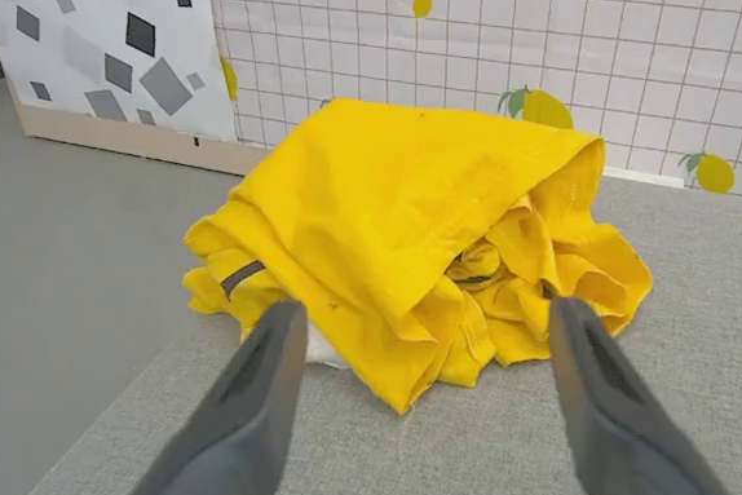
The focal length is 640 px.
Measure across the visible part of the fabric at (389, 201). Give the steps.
Real size ≈ 16.0 cm
Endpoints: (352, 101), (457, 384)
Apparent size = √((457 − 352)² + (384 − 101)²) = 302 px
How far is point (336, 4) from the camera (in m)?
1.005
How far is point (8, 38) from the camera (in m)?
1.263
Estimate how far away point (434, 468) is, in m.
0.267
